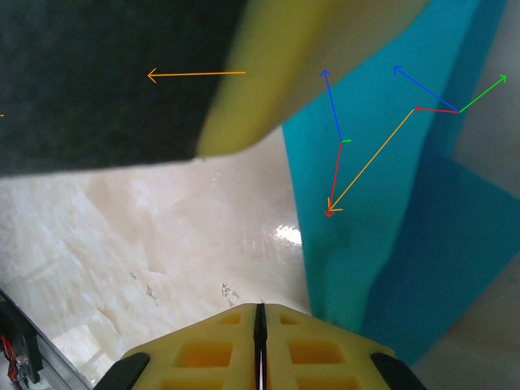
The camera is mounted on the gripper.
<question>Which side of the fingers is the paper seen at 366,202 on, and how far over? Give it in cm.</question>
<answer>Right: 2.6 cm</answer>
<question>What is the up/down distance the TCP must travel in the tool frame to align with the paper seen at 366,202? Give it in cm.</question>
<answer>Up: 3.7 cm</answer>
